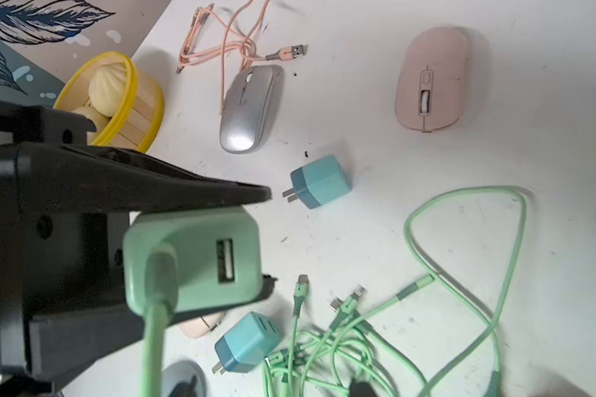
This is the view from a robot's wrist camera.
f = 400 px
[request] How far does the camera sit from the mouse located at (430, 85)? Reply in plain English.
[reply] The distance from the camera to the mouse located at (430, 85) is 0.36 m.
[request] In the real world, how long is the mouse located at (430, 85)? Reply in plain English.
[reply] From one end to the other, the mouse located at (430, 85) is roughly 0.10 m.
